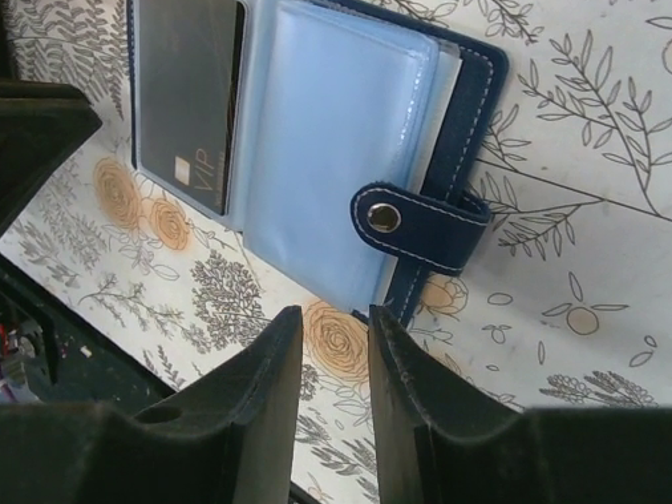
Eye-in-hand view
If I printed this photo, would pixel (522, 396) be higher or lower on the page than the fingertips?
lower

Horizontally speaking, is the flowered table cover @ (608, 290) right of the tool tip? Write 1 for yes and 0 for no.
1

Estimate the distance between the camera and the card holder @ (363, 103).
6.3 inches

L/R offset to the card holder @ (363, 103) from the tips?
0.3 inches to the right

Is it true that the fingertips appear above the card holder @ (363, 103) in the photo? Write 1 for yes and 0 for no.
0

